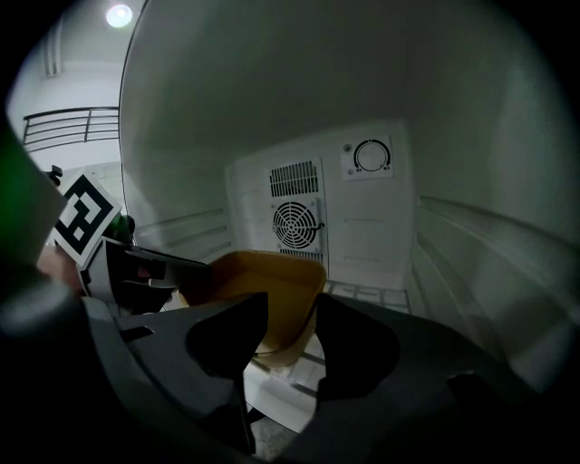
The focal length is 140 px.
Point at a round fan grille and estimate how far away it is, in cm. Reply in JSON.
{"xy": [296, 223], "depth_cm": 21.4}
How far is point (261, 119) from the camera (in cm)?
14.7
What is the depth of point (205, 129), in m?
0.136
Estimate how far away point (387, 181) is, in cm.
14.2
